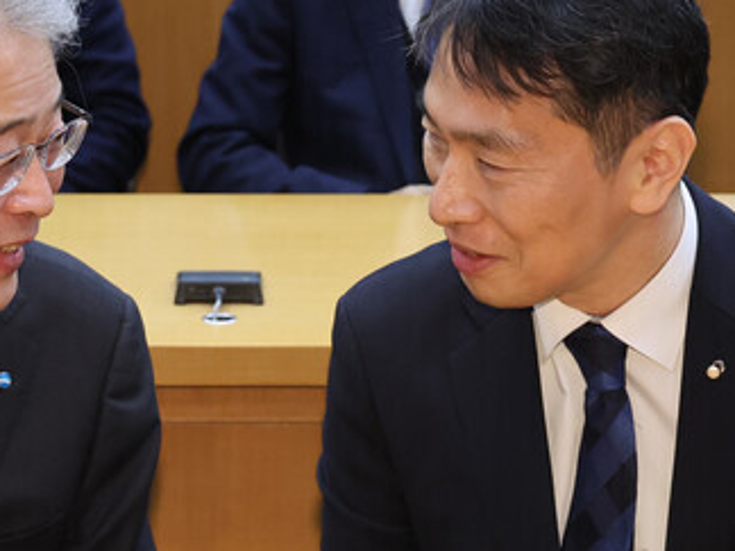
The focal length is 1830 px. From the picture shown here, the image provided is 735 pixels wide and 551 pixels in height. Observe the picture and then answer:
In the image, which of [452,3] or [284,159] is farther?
[284,159]

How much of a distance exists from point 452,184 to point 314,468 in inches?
28.2

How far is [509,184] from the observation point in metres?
1.68

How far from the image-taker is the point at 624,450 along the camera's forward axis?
1800 millimetres

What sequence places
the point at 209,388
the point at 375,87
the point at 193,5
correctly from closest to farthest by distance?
1. the point at 209,388
2. the point at 375,87
3. the point at 193,5

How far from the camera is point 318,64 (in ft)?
11.1

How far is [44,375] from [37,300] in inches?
3.2

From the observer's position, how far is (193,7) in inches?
156

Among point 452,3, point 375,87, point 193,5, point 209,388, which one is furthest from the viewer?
point 193,5

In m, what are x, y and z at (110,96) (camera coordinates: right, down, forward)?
(-0.48, -0.33, 3.40)

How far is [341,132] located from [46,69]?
1687 millimetres

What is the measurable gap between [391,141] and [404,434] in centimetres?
160

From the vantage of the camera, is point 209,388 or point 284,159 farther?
point 284,159

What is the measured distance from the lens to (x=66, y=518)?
1838mm

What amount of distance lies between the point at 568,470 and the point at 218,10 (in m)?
2.33

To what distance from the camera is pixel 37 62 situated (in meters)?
1.71

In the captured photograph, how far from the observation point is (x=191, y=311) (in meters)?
2.33

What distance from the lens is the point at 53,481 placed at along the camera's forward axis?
1.81 meters

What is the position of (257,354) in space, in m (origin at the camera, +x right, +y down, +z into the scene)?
(-0.13, 0.10, 2.22)

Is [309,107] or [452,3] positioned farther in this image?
[309,107]

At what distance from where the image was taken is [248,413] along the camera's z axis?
89.0 inches

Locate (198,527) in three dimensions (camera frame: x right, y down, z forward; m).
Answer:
(-0.21, 0.32, 2.31)

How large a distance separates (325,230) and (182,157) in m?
0.81
